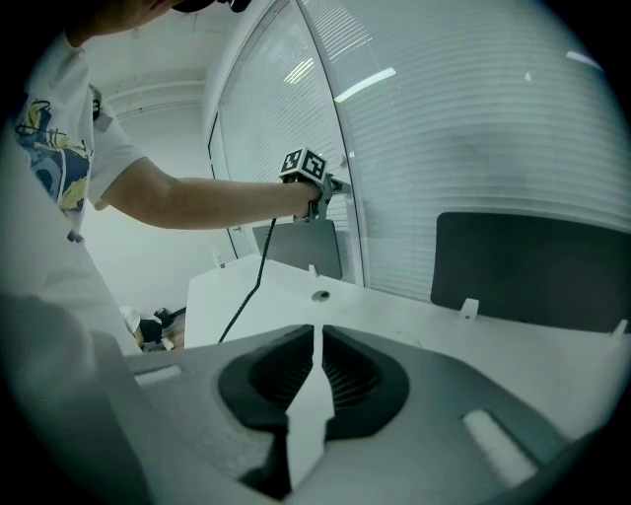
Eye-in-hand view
- Could you estimate how far point (436, 233) is from the camera in meters?
- 0.268 metres
- Work out how far point (347, 161) is from the camera's viewpoint. (Unit: meters)
- 0.387 metres
- Relative to the camera, is point (202, 196) nearer than point (218, 153)? True or false?
- true
- What's the depth to point (400, 303) in meters?
- 0.379 metres
- Guess how far point (343, 180) is from the lens. (Unit: meters)
- 0.410 metres
- camera to point (353, 318) distance pls
(Unit: meters)
- 0.376 metres
- How far does point (400, 303) sit from point (347, 161) in meters?
- 0.436 metres
